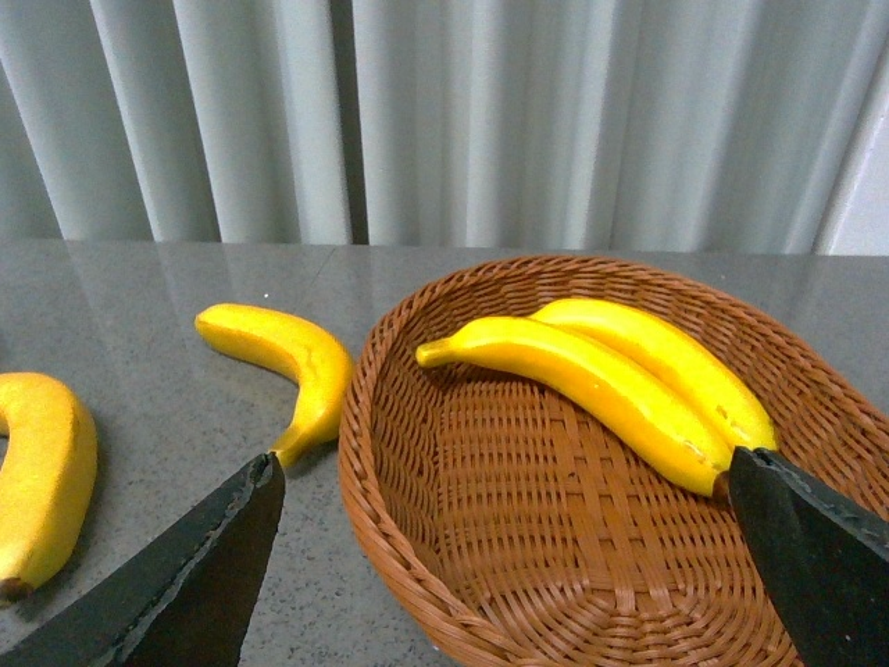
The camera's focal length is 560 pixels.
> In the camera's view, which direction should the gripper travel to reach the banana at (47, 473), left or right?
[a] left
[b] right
a
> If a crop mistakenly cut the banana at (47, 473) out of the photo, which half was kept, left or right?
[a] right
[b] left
a
